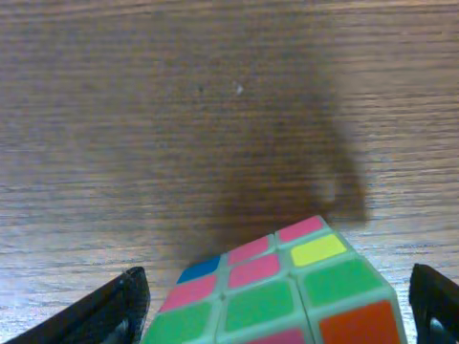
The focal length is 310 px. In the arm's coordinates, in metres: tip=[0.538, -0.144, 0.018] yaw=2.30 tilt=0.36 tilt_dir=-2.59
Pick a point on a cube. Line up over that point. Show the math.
Cube: pixel (291, 290)
Going straight down, the gripper lands at: (269, 284)
Error right in the image ≈ 0.005 m
Error up in the image ≈ 0.007 m
Image right, in the arm's axes = (cos(yaw), sin(yaw)) = (cos(2.30), sin(2.30)) = (-0.666, 0.746)
Image up, in the arm's axes = (-sin(yaw), cos(yaw)) = (-0.746, -0.666)
Move = error right × image right + error up × image up = 0.005 × (-0.666, 0.746) + 0.007 × (-0.746, -0.666) = (-0.009, -0.001) m
Goal = tip + move = (0.538, -0.144) + (-0.009, -0.001) = (0.529, -0.145) m
Distance to move = √((-0.009)² + (-0.001)²) = 0.009 m
Lined up to begin with (within 0.02 m)? 0.009 < 0.02, so yes
